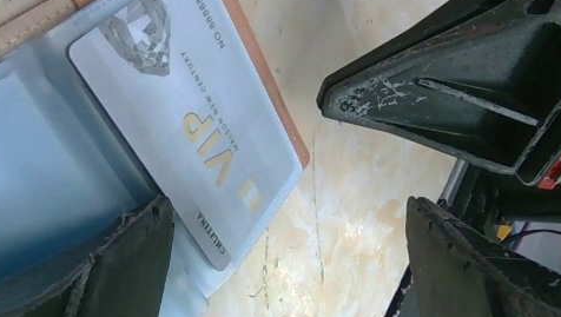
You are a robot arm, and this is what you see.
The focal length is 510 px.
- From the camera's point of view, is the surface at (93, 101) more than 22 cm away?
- No
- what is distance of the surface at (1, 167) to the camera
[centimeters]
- 11.4 cm
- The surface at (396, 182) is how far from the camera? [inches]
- 11.7 in
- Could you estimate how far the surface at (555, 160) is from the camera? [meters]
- 0.186 m
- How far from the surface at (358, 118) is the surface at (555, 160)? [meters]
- 0.074 m
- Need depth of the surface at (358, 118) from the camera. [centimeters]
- 19.2 cm
